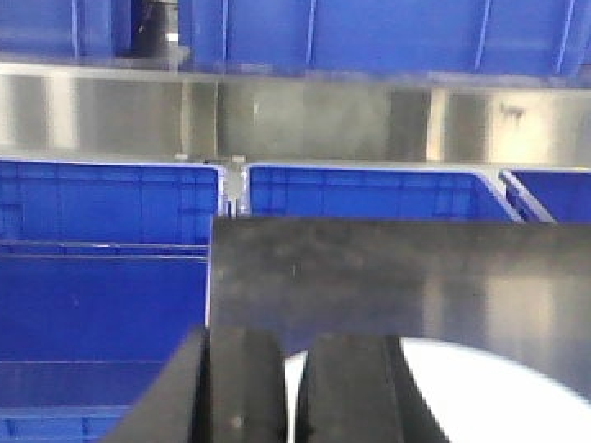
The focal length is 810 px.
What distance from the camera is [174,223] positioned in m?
1.42

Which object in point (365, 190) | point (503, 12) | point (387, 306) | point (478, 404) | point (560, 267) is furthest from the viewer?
point (365, 190)

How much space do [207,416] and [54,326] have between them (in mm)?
1040

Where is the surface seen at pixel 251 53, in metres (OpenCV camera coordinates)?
(-0.034, -0.130, 0.617)

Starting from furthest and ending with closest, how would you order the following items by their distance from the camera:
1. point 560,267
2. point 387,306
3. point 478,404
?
point 560,267 → point 387,306 → point 478,404

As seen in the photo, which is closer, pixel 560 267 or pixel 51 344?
pixel 560 267

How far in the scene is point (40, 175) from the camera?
1373mm

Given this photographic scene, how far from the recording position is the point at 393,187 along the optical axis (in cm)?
144.5

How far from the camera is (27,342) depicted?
109.1 centimetres

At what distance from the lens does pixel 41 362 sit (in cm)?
110.1

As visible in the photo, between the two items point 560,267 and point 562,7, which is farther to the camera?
point 562,7

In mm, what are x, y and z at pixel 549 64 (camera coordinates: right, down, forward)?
(200, -124, 644)

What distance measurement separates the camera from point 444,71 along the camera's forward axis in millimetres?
636

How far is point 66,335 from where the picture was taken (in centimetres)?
109.1

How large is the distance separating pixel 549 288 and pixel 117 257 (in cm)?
65.8

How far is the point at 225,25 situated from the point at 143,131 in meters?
0.11

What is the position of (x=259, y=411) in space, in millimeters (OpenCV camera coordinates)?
(-5, 24, 101)

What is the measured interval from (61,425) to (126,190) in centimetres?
68.6

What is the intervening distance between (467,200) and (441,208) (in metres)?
0.05

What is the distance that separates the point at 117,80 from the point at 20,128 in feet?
0.25

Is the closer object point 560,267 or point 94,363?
point 560,267

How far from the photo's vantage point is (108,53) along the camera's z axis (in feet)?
1.95

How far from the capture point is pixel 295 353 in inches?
17.32
